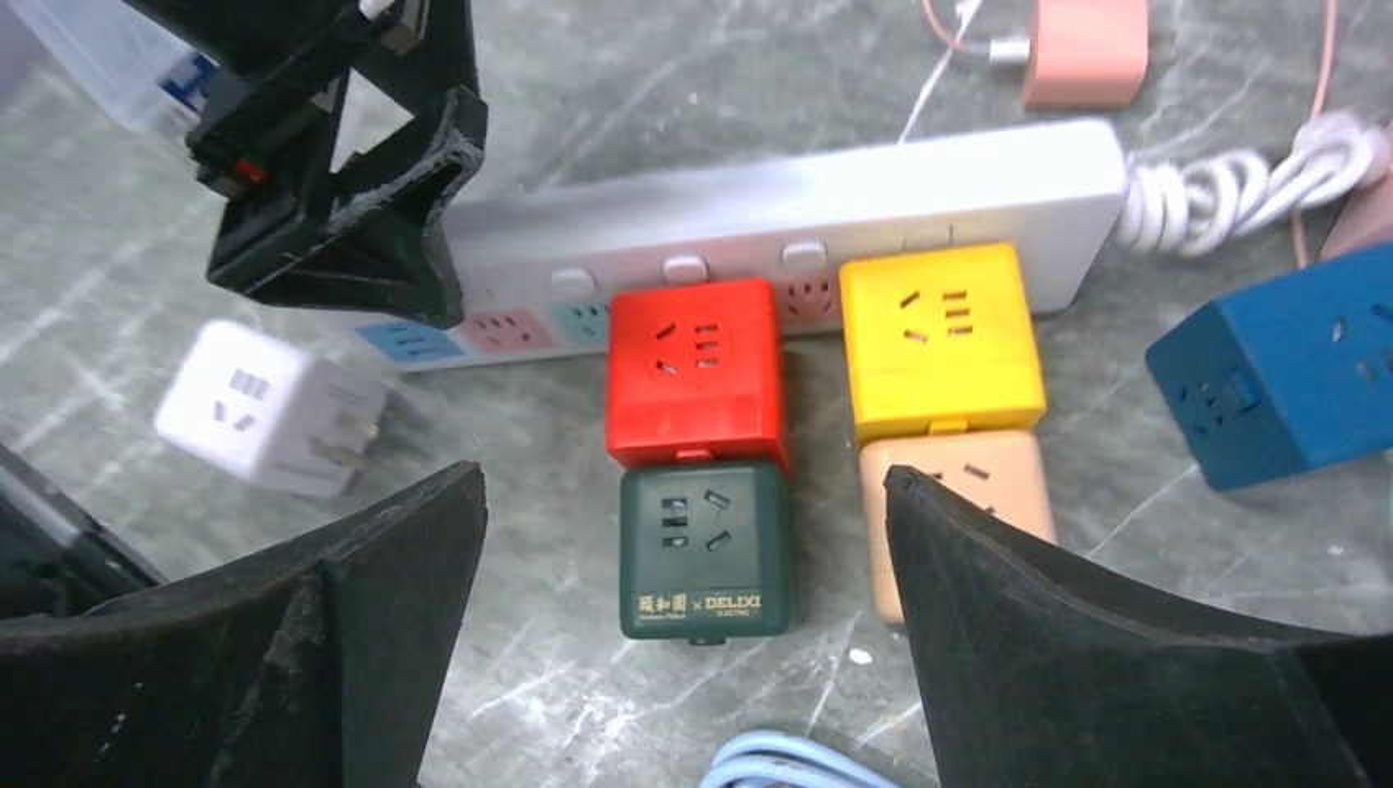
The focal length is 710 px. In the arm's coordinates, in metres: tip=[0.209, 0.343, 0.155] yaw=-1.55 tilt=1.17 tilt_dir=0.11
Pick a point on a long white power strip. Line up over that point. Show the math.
Long white power strip: pixel (559, 247)
Spot straight below the gripper: (751, 524)
Offset right in the image ≈ -0.063 m
Offset up in the image ≈ 0.095 m
Image right, in the arm's axes = (cos(yaw), sin(yaw)) = (cos(-1.55), sin(-1.55)) = (0.021, -1.000)
Image up, in the arm's axes = (-sin(yaw), cos(yaw)) = (1.000, 0.021)
Move = offset right × image right + offset up × image up = -0.063 × (0.021, -1.000) + 0.095 × (1.000, 0.021) = (0.094, 0.065) m
Target = tip + move = (0.209, 0.343) + (0.094, 0.065) = (0.303, 0.408) m
Distance to move = √(0.094² + 0.065²) = 0.114 m
Lined up before moving (within 0.02 m)? 0.114 ≥ 0.02, so no
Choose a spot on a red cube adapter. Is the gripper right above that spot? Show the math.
Red cube adapter: pixel (694, 403)
Spot straight below the gripper: (751, 524)
Offset right in the image ≈ -0.017 m
Offset up in the image ≈ 0.039 m
Image right, in the arm's axes = (cos(yaw), sin(yaw)) = (cos(-1.55), sin(-1.55)) = (0.021, -1.000)
Image up, in the arm's axes = (-sin(yaw), cos(yaw)) = (1.000, 0.021)
Move = offset right × image right + offset up × image up = -0.017 × (0.021, -1.000) + 0.039 × (1.000, 0.021) = (0.039, 0.018) m
Target = tip + move = (0.209, 0.343) + (0.039, 0.018) = (0.248, 0.361) m
Distance to move = √(0.039² + 0.018²) = 0.043 m
Lined up (within 0.02 m)? 0.043 ≥ 0.02, so no
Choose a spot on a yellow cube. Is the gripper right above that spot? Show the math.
Yellow cube: pixel (935, 311)
Spot straight below the gripper: (751, 524)
Offset right in the image ≈ 0.063 m
Offset up in the image ≈ 0.069 m
Image right, in the arm's axes = (cos(yaw), sin(yaw)) = (cos(-1.55), sin(-1.55)) = (0.021, -1.000)
Image up, in the arm's axes = (-sin(yaw), cos(yaw)) = (1.000, 0.021)
Move = offset right × image right + offset up × image up = 0.063 × (0.021, -1.000) + 0.069 × (1.000, 0.021) = (0.070, -0.062) m
Target = tip + move = (0.209, 0.343) + (0.070, -0.062) = (0.279, 0.281) m
Distance to move = √(0.070² + (-0.062)²) = 0.094 m
Lined up (within 0.02 m)? 0.094 ≥ 0.02, so no
